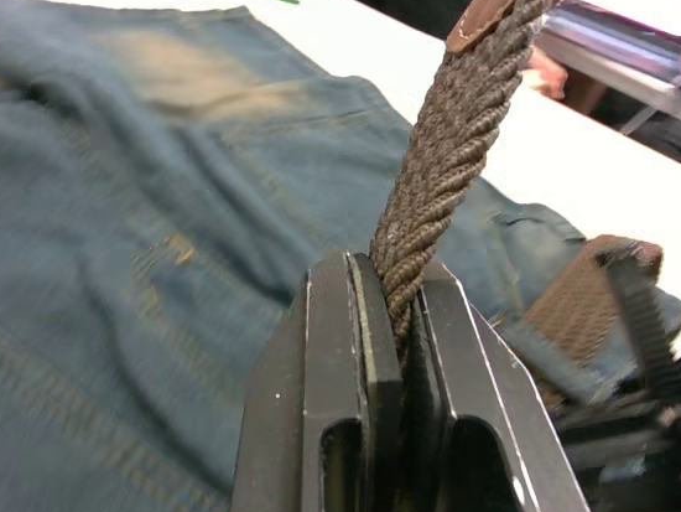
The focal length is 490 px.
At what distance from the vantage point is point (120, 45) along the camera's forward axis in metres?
0.368

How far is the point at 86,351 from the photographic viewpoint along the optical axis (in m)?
0.176

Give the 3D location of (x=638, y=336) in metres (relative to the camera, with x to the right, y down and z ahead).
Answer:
(0.088, 0.024, 0.143)

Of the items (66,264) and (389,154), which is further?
(389,154)

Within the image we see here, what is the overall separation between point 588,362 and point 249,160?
8.23 inches

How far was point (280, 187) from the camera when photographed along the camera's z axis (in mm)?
284

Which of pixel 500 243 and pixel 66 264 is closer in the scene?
pixel 66 264

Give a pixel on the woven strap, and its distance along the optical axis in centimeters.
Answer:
(459, 136), 7.3 centimeters

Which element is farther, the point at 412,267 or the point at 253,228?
the point at 253,228

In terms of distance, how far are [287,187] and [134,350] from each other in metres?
0.137

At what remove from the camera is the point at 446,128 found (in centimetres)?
7.7

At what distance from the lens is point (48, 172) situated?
23.5 cm

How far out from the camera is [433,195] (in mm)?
73

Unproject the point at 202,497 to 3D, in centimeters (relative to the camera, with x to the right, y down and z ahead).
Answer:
(-4.2, 7.3, 15.0)

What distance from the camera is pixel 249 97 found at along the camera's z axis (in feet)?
1.171

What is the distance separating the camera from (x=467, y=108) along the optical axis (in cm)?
7.3

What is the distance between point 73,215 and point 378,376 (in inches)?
8.15

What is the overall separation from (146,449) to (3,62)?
0.853 ft
